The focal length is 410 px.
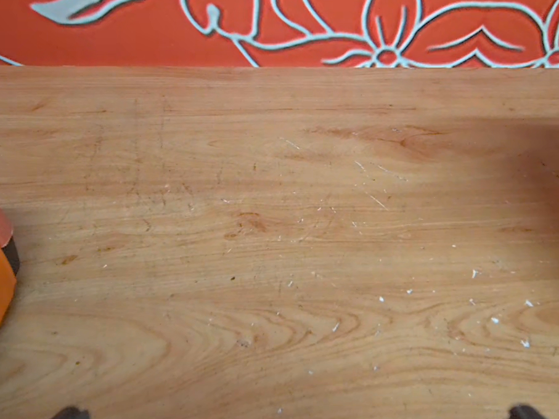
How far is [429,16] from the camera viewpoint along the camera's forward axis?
469 mm

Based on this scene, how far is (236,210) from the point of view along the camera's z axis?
0.967ft

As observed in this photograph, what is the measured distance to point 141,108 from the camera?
0.397 meters

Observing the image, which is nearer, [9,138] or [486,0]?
[9,138]

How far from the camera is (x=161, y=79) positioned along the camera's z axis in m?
0.440

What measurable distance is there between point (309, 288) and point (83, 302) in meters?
0.126

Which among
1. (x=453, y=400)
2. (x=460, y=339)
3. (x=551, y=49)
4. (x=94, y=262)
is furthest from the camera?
(x=551, y=49)

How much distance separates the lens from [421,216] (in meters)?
0.290

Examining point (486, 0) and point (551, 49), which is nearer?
point (486, 0)

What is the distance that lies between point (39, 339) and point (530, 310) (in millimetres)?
267

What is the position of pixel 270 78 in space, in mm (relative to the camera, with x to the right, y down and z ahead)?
(-8, -134, 446)

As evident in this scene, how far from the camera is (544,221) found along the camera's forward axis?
0.288m

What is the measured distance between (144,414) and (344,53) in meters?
0.412

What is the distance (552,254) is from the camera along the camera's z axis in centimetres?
26.4

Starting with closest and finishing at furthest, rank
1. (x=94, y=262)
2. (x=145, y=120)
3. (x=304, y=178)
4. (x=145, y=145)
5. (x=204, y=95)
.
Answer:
(x=94, y=262) → (x=304, y=178) → (x=145, y=145) → (x=145, y=120) → (x=204, y=95)

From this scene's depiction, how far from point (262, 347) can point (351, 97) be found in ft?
0.911

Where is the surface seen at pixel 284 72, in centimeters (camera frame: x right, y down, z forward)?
(0.7, -14.4, 45.7)

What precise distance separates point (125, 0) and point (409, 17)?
0.310 m

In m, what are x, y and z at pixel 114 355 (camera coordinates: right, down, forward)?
(-0.081, 0.068, 0.215)

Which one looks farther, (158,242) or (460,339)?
(158,242)

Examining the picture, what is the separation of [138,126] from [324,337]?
0.820ft

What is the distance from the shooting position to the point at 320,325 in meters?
0.227

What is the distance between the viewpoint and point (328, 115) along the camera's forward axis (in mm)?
391
